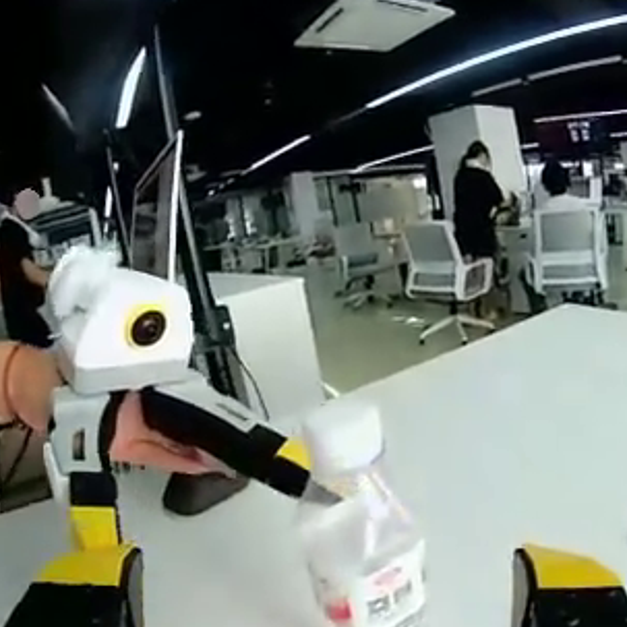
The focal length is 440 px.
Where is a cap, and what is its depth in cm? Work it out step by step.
Location: (346, 437)
Opposite edges: (306, 444), (382, 426)
Apparent size = √((382 − 306)² + (444 − 426)²) = 78 px
True size ≈ 3.0 cm
Depth = focal length × true size ÷ apparent size = 440 × 3.0 ÷ 78 = 16.9 cm
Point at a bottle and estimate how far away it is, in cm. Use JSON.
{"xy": [361, 541], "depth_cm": 16.8}
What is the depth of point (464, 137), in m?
5.29
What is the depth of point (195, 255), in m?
0.62
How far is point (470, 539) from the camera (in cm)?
30.9
